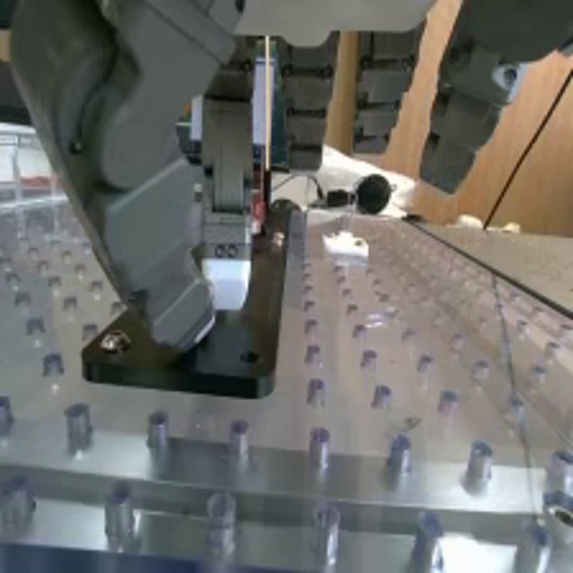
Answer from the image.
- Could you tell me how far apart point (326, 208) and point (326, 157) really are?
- 0.138 m
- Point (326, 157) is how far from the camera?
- 1.205 m
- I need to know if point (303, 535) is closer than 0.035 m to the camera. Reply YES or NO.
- NO
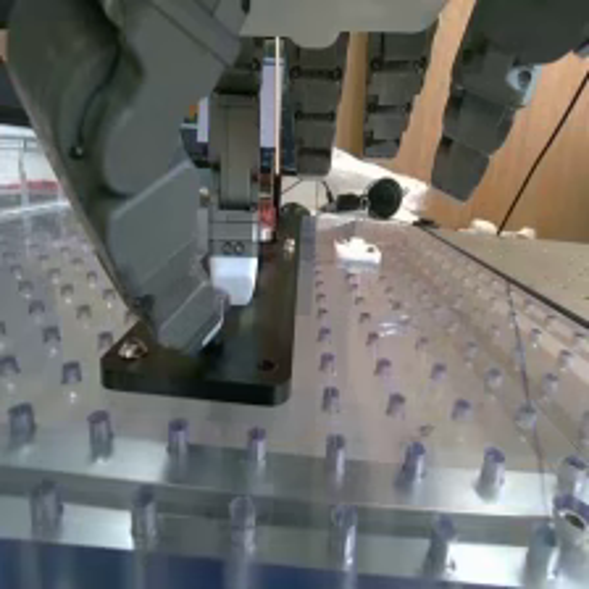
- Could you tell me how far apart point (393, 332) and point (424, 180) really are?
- 2.765 m
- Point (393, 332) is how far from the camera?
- 0.192 m
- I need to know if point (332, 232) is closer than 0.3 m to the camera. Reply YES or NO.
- NO
